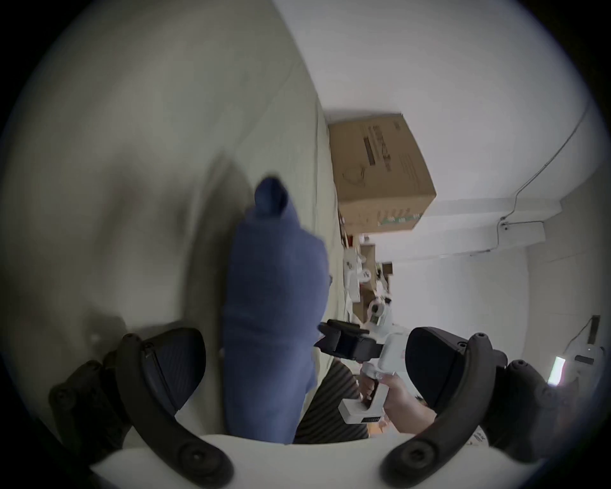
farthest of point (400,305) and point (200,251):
point (400,305)
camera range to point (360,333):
0.235 meters
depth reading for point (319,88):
0.725 meters
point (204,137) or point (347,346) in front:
point (204,137)
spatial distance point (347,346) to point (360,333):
0.027 meters
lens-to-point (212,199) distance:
0.088 meters
